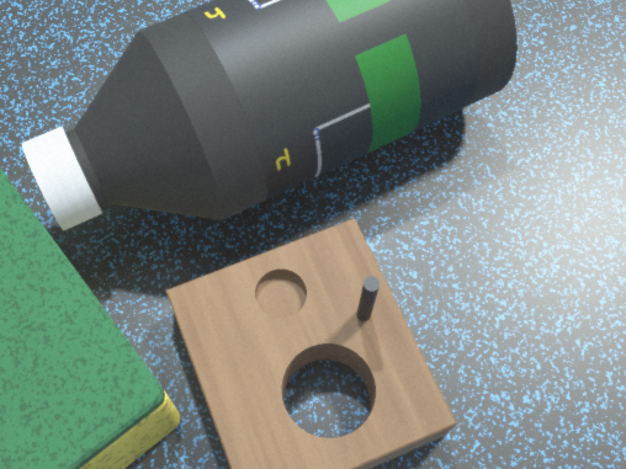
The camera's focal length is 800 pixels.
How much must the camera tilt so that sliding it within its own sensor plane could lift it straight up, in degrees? 67°
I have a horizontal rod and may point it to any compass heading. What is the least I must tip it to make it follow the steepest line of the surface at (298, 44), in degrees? 16°
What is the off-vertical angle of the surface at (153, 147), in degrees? 43°
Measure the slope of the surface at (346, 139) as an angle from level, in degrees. 78°
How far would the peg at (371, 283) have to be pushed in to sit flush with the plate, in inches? 1 in
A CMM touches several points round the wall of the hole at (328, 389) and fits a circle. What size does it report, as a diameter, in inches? 1 in
